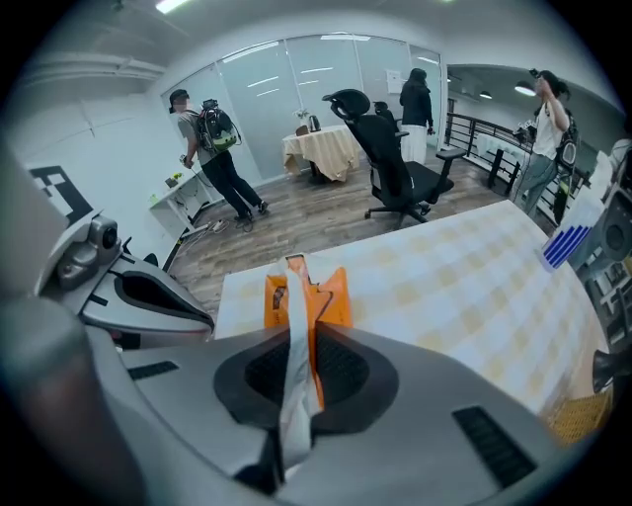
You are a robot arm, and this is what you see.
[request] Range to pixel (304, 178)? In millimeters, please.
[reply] 2354 mm or so.
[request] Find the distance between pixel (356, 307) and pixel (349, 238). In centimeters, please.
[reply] It's about 114 cm.
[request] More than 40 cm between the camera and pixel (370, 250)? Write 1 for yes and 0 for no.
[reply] 0
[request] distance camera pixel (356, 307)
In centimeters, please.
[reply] Approximately 18 cm.
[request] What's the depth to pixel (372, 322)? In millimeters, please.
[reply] It's roughly 159 mm from the lens.
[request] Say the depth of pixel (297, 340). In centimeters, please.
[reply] Close to 9 cm.
